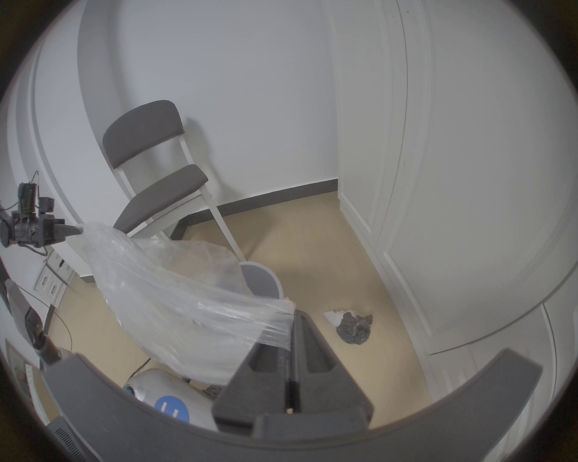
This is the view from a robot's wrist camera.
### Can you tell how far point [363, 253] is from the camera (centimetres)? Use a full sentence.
The estimated depth of point [363, 253] from the camera is 65.3 centimetres.

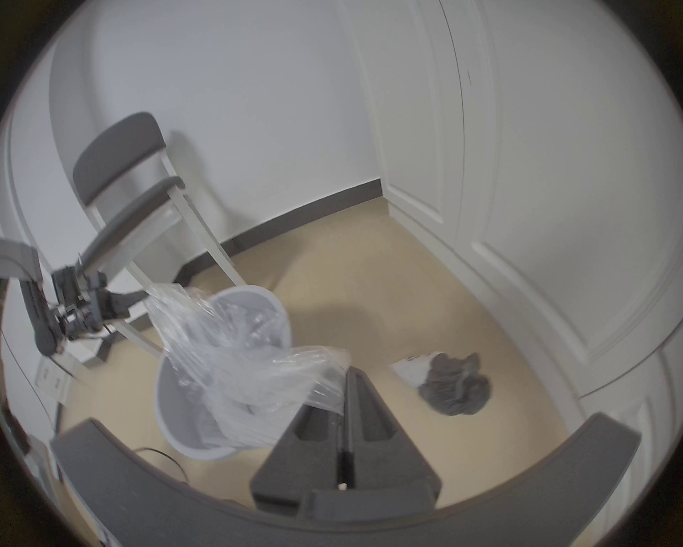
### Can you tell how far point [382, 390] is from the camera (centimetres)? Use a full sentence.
The estimated depth of point [382, 390] from the camera is 31.7 centimetres.

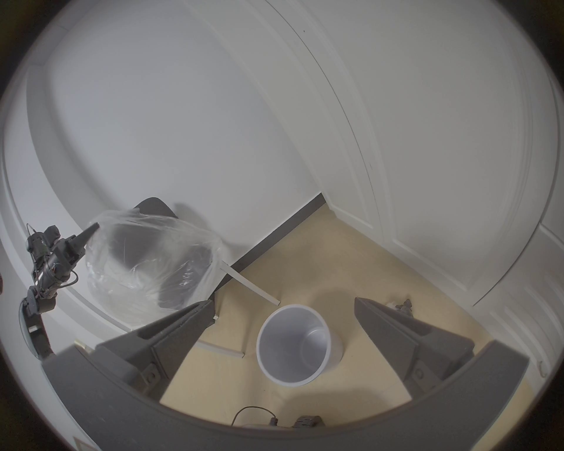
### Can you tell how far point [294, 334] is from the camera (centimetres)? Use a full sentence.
The estimated depth of point [294, 334] from the camera is 49.5 centimetres.

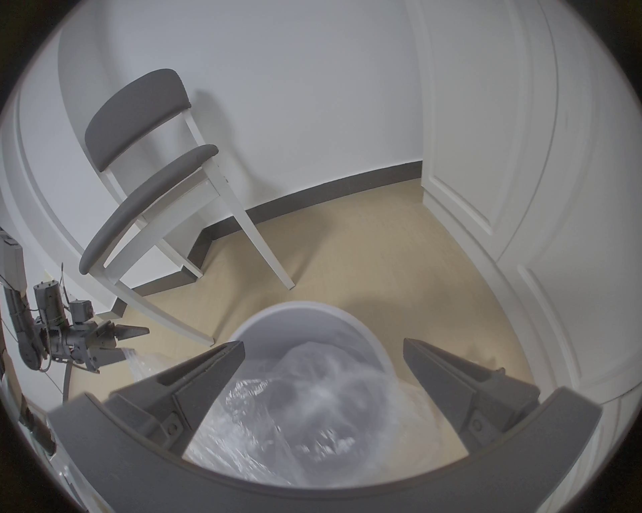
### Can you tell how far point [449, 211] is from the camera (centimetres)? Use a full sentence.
The estimated depth of point [449, 211] from the camera is 45.0 centimetres.

